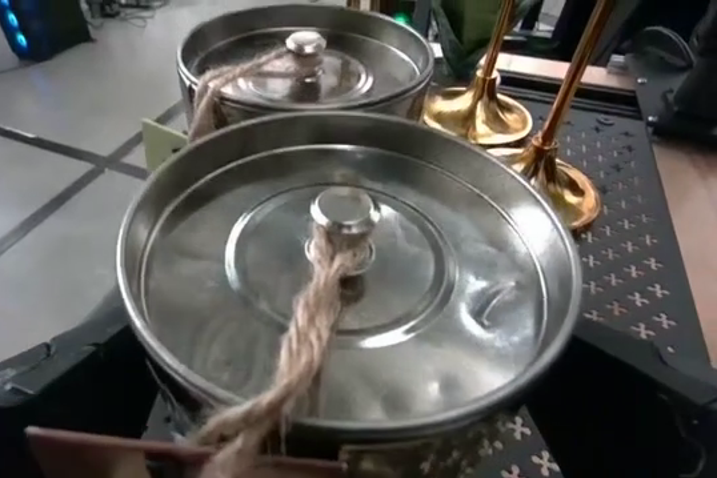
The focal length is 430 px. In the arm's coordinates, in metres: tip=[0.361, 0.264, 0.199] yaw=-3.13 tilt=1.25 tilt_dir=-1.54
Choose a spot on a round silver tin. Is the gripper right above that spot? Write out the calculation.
Round silver tin: at (341, 286)
Where the gripper would land: (337, 318)
Offset right in the image ~ 0.000 m
Offset up in the image ~ -0.011 m (measured parallel to the ground, though from here the point appears above the landing spot)
Image right, in the arm's axes = (cos(yaw), sin(yaw)) = (cos(-3.13), sin(-3.13)) = (-1.000, -0.012)
Image up, in the arm's axes = (-sin(yaw), cos(yaw)) = (0.012, -1.000)
Move = offset right * image right + offset up * image up = 0.000 * (-1.000, -0.012) + (-0.011) * (0.012, -1.000) = (0.000, 0.011) m
New position = tip + move = (0.361, 0.264) + (0.000, 0.011) = (0.361, 0.275) m
Distance to move = sqrt(0.000**2 + 0.011**2) = 0.011 m
Lined up (within 0.02 m)? 0.011 < 0.02, so yes
